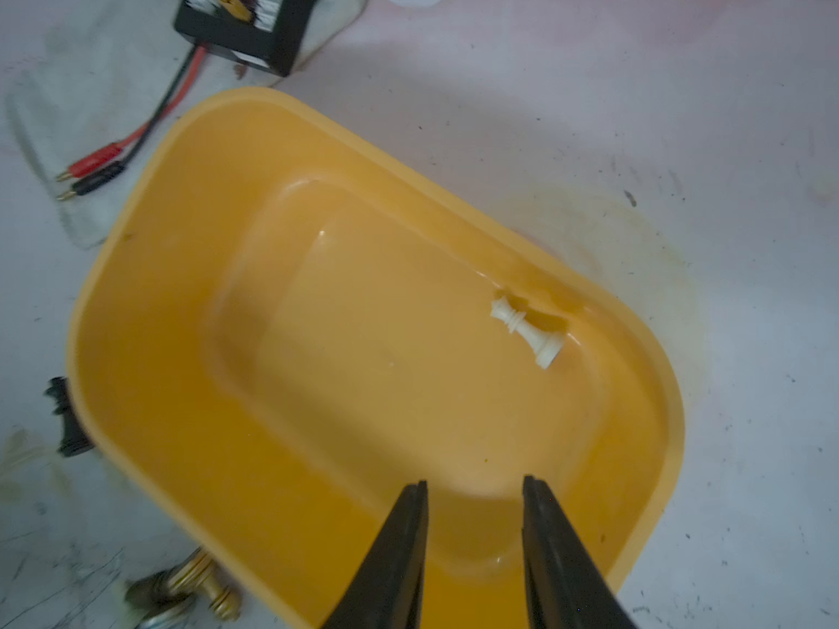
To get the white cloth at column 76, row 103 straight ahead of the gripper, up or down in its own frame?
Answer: Up
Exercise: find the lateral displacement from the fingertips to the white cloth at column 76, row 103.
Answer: Left by 259 millimetres
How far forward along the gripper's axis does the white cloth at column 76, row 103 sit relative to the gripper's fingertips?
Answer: 200 millimetres
